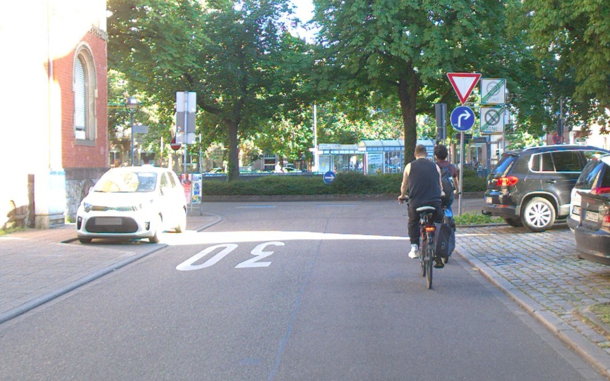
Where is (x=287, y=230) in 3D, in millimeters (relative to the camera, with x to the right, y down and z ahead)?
(-399, 868, 18504)

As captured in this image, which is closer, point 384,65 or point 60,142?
point 60,142

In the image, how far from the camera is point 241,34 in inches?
1427

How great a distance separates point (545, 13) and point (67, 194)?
54.4ft

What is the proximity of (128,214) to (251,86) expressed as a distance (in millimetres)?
24131

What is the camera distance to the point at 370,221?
21052 mm

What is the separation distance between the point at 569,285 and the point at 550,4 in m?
19.6

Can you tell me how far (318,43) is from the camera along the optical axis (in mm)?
36638

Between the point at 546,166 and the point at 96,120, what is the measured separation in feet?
45.4

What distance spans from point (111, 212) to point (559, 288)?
9658 millimetres

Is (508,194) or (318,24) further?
(318,24)

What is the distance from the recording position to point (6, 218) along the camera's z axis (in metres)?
18.1

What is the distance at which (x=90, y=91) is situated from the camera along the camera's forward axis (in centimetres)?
2402

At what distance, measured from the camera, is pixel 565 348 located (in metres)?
6.71

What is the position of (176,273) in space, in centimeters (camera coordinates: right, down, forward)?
(-185, 115, 1180)

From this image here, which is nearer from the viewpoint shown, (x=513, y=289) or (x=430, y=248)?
(x=513, y=289)

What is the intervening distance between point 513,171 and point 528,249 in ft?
10.2

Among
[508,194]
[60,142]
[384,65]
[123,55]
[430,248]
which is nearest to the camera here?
[430,248]

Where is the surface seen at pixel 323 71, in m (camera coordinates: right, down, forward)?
(0.79, -4.99, 35.11)

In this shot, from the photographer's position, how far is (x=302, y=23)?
131ft

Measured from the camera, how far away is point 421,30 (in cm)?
3270

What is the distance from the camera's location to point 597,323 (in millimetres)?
7122

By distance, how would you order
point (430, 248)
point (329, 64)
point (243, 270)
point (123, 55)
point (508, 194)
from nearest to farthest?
1. point (430, 248)
2. point (243, 270)
3. point (508, 194)
4. point (123, 55)
5. point (329, 64)
